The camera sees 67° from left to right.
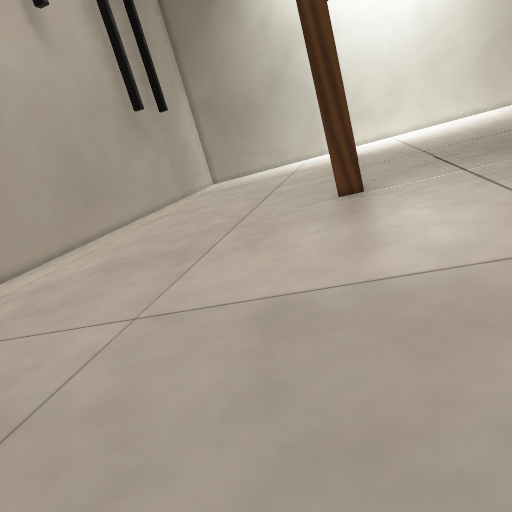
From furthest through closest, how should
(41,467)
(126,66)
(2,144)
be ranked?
1. (126,66)
2. (2,144)
3. (41,467)

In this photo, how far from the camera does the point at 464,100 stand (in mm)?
2561

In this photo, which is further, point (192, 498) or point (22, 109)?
point (22, 109)

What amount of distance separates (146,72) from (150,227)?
1255mm

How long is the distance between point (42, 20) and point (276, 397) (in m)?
1.974

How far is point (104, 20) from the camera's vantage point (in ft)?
6.501

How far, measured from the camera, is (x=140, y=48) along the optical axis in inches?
89.71

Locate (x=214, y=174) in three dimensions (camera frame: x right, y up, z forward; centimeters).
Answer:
(-33.8, 66.3, 312.2)

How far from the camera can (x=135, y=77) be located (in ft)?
7.508

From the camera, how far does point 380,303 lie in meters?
0.410

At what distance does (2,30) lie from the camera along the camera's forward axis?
4.700 feet

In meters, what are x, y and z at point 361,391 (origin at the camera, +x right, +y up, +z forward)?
(0.079, -0.101, 0.286)

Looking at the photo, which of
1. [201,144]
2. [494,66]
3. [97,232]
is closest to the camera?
[97,232]

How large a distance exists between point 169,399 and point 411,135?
97.28 inches

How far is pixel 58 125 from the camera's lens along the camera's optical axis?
1.614 metres

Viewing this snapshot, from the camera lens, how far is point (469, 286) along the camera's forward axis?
39.2 cm

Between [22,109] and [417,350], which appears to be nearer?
[417,350]

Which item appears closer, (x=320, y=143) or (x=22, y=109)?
(x=22, y=109)

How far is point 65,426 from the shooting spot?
0.350 m

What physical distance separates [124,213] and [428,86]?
2.146 metres

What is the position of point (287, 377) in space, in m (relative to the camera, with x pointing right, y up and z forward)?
(0.027, -0.104, 0.329)

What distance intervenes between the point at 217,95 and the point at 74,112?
142.2 centimetres

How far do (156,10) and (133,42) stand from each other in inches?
23.69
